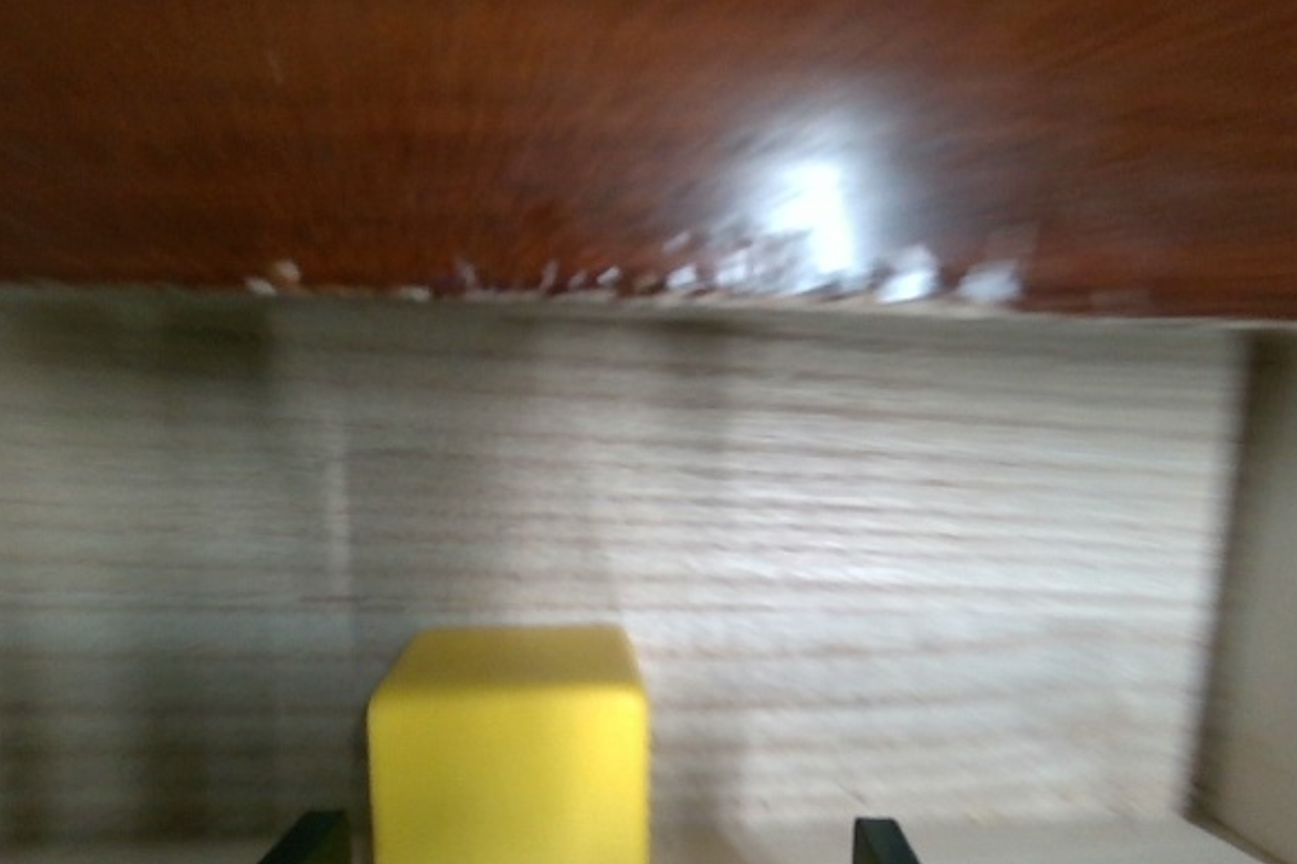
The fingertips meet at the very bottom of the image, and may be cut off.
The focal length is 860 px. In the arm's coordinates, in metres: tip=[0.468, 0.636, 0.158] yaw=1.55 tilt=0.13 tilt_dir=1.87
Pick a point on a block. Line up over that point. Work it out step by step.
Block: pixel (509, 789)
Spot straight below the gripper: (609, 838)
Offset right in the image ≈ -0.017 m
Offset up in the image ≈ 0.015 m
Image right, in the arm's axes = (cos(yaw), sin(yaw)) = (cos(1.55), sin(1.55)) = (0.021, 1.000)
Image up, in the arm's axes = (-sin(yaw), cos(yaw)) = (-1.000, 0.021)
Move = offset right × image right + offset up × image up = -0.017 × (0.021, 1.000) + 0.015 × (-1.000, 0.021) = (-0.015, -0.017) m
New position = tip + move = (0.468, 0.636) + (-0.015, -0.017) = (0.453, 0.619) m
Distance to move = √((-0.015)² + (-0.017)²) = 0.023 m
Lined up before moving (within 0.02 m)? 0.023 ≥ 0.02, so no
